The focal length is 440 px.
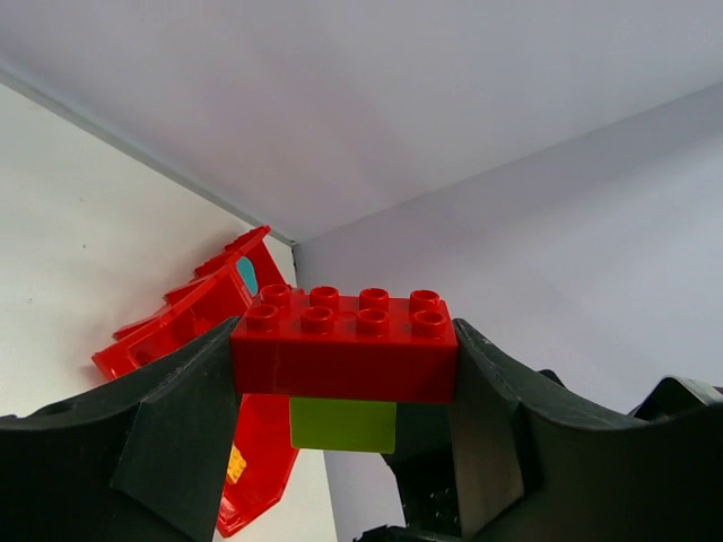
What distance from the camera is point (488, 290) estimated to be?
757mm

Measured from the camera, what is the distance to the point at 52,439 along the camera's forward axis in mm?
55

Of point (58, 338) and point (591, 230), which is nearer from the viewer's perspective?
point (58, 338)

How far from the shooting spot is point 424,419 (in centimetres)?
20.6

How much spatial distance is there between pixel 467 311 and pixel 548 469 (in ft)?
2.36

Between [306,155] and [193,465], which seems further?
[306,155]

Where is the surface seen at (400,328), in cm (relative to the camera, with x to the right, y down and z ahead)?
(1.2, 1.4, 12.5)

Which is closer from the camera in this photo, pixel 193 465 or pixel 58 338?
pixel 193 465

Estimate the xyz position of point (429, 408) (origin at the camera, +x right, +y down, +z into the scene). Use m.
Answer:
(0.034, 0.060, 0.203)

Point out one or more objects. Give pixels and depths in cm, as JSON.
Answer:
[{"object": "red brick", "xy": [345, 349], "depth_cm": 11.8}, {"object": "smaller lime brick", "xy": [341, 425], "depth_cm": 12.9}]

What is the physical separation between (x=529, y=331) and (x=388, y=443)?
0.65m

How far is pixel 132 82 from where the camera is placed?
0.50m

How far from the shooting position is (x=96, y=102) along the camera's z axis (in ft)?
1.69

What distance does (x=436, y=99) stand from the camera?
0.63 metres

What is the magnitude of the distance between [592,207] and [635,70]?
208 millimetres

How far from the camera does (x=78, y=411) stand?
7.1cm

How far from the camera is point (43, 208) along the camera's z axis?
0.42 m

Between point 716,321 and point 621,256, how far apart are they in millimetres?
151
